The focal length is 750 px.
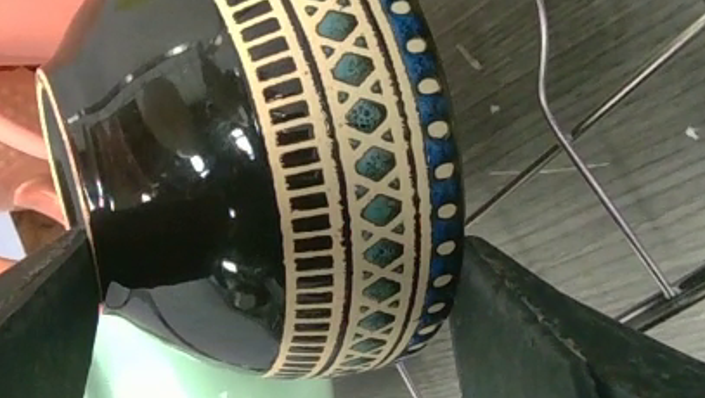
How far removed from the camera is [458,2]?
0.23 meters

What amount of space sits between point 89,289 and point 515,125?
13.7 cm

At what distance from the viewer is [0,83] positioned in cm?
22.3

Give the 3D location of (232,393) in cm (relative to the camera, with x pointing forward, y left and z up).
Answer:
(20.8, 3.3, -5.4)

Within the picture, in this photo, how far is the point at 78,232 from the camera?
131 millimetres

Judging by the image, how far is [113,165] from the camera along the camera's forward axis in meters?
0.12

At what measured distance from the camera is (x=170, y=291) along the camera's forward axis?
0.13 m

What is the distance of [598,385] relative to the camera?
0.08 m

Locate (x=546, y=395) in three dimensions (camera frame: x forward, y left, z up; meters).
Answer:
(0.088, -0.022, -0.022)

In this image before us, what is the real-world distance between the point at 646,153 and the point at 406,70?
0.341 ft

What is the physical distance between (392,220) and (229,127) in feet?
0.10

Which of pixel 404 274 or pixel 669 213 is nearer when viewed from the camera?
pixel 404 274

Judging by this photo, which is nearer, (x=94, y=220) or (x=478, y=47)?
(x=94, y=220)

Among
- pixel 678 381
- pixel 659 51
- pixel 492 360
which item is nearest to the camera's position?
pixel 678 381

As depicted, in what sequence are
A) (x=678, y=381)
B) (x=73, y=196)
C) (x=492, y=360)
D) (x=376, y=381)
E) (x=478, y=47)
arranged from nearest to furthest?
(x=678, y=381), (x=492, y=360), (x=73, y=196), (x=478, y=47), (x=376, y=381)

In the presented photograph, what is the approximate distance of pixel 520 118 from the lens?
21.9 centimetres

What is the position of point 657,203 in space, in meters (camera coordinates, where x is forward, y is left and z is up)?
(0.197, -0.077, -0.001)

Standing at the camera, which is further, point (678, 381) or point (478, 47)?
point (478, 47)

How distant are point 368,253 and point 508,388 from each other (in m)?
0.03

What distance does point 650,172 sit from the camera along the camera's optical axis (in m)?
0.20

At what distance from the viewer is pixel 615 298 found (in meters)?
0.21

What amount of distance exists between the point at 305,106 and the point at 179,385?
0.393 feet

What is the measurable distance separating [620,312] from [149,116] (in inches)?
5.74
